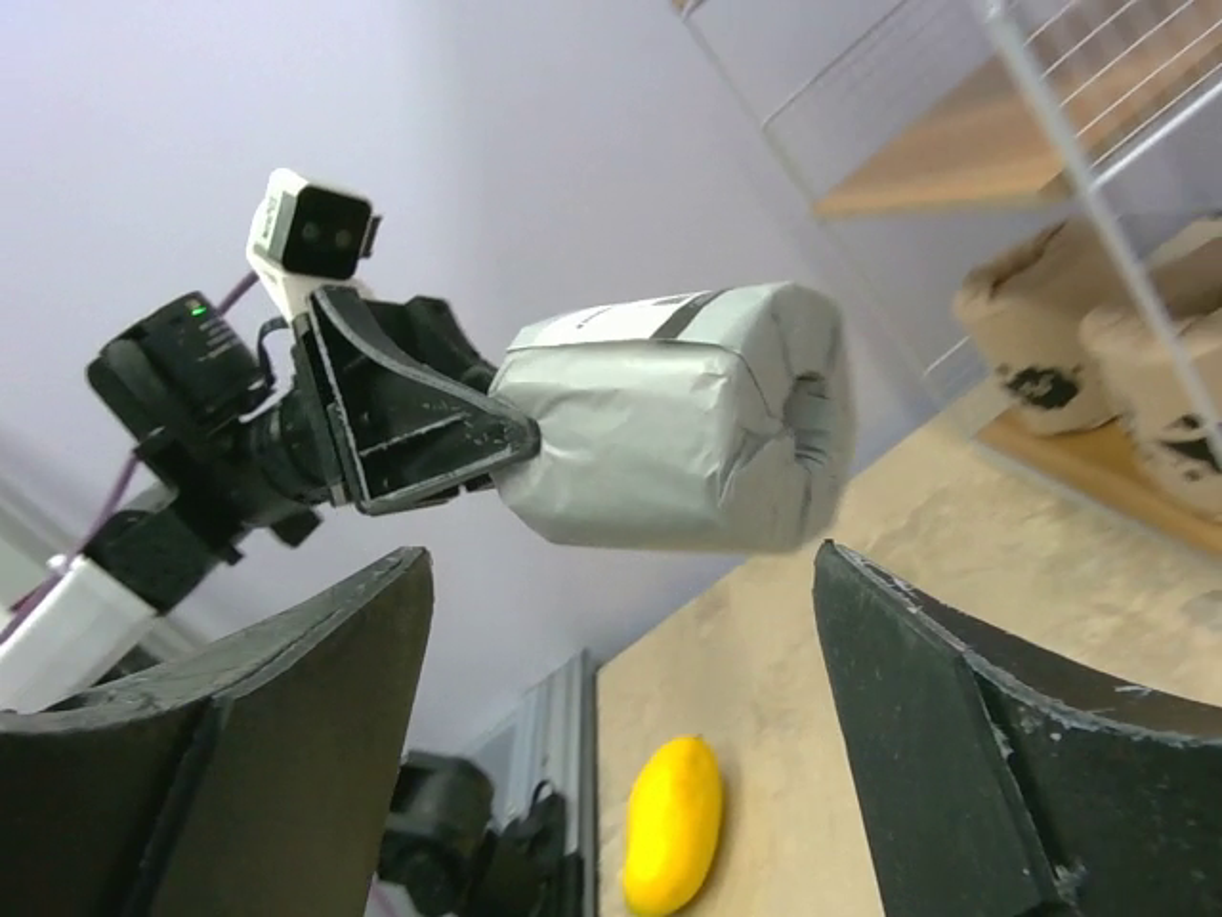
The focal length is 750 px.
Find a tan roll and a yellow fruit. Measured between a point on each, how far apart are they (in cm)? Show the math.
Tan roll: pixel (1024, 304), depth ≈ 49.0 cm
Yellow fruit: pixel (676, 791), depth ≈ 49.2 cm
Difference across the image ≈ 39.3 cm
Depth difference = 49.2 - 49.0 = 0.2 cm
Distance = √(difference across the image² + depth difference²) = √(39.3² + 0.2²) = 39.3 cm
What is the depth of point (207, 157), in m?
0.639
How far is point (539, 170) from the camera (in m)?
0.648
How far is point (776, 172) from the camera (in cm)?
65.4
